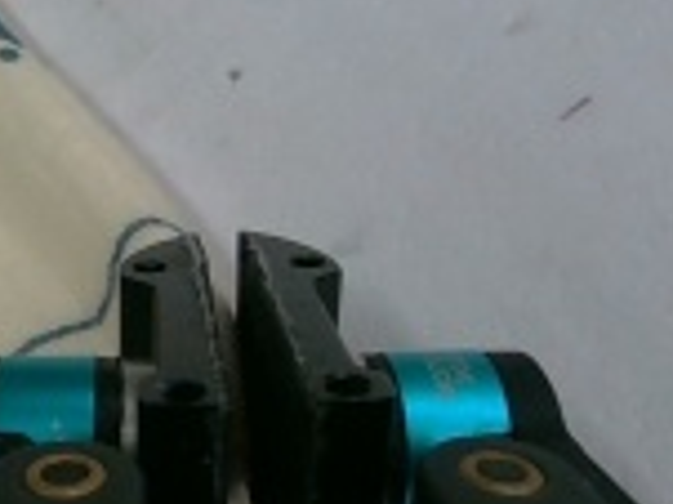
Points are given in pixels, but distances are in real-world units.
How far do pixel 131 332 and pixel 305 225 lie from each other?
36 millimetres

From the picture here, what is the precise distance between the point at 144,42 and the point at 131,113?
0.013 metres

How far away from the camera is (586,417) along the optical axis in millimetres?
110

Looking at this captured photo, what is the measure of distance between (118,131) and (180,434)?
0.071 m

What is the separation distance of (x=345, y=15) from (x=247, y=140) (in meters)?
0.023

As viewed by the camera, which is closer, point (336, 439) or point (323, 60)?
point (336, 439)

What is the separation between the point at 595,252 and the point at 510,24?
35 mm

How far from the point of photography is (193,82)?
13.7 centimetres

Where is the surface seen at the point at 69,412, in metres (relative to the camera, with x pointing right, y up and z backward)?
(-0.023, -0.014, -0.080)

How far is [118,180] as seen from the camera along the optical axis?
5.13 inches

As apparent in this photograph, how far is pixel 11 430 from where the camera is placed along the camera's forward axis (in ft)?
0.257

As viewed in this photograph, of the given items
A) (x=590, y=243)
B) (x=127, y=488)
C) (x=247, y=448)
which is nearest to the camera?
(x=127, y=488)

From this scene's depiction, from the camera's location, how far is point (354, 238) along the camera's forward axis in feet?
0.402

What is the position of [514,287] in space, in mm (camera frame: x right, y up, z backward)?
(19, -4, -117)

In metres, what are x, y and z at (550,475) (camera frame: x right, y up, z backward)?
(0.015, -0.016, -0.073)

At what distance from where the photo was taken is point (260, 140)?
0.131 metres

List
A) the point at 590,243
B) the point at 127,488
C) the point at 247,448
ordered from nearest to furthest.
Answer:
1. the point at 127,488
2. the point at 247,448
3. the point at 590,243

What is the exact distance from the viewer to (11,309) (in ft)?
0.402

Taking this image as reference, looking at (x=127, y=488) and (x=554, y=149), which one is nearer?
(x=127, y=488)

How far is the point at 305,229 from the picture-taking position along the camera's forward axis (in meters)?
0.124

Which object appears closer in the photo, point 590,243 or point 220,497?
point 220,497

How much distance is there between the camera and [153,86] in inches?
5.41
